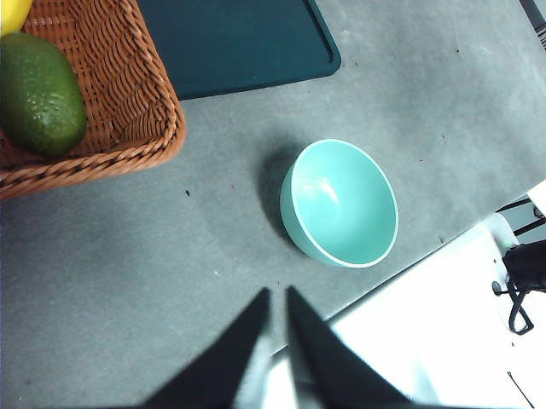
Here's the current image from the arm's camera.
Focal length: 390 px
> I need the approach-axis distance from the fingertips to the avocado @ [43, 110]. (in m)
I'd say 0.136 metres.
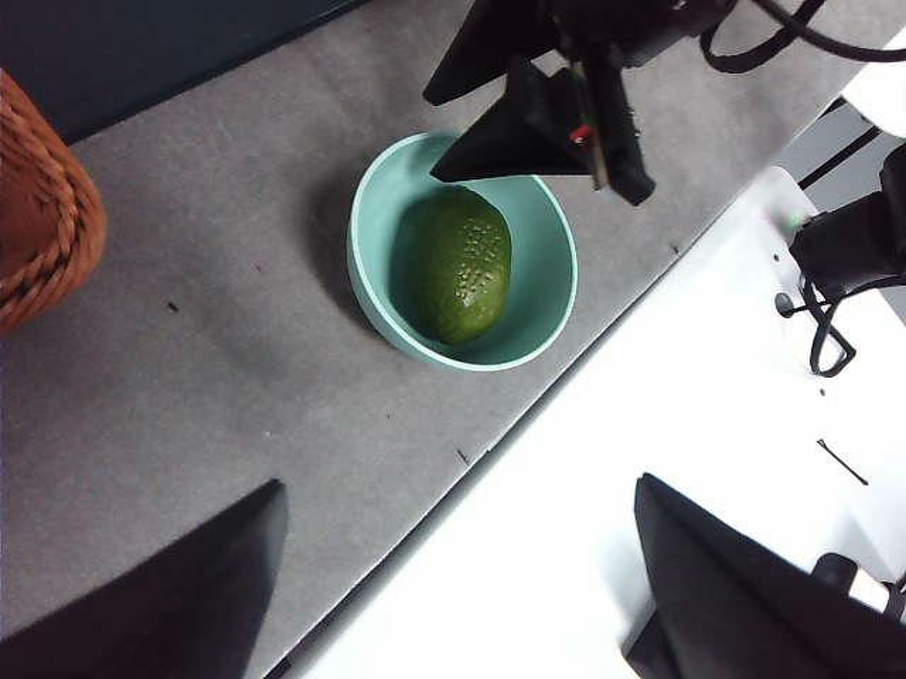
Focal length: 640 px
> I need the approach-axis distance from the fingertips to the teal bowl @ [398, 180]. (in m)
I'd say 0.229 metres.
